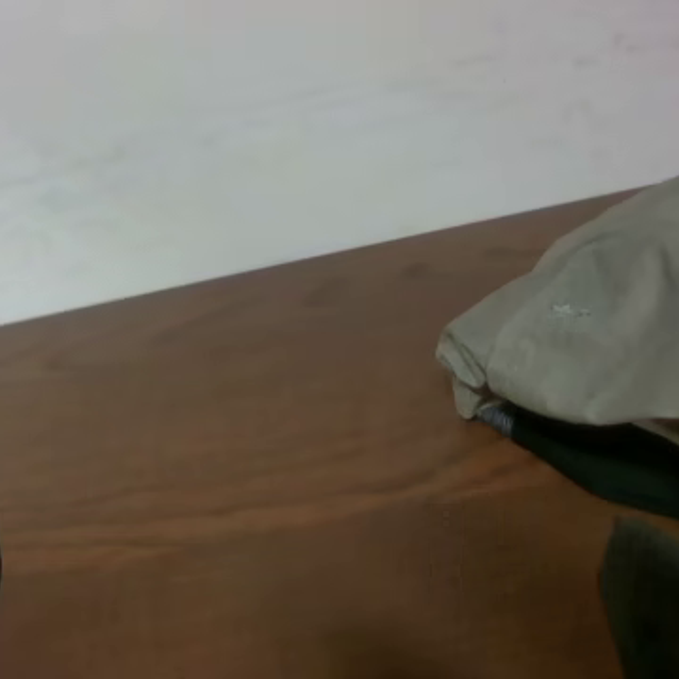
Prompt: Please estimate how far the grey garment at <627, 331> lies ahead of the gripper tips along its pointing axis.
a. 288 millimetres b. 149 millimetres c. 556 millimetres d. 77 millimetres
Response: b. 149 millimetres

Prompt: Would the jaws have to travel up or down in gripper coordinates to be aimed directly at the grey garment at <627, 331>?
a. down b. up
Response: a. down

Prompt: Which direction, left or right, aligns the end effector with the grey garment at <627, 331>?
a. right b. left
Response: a. right

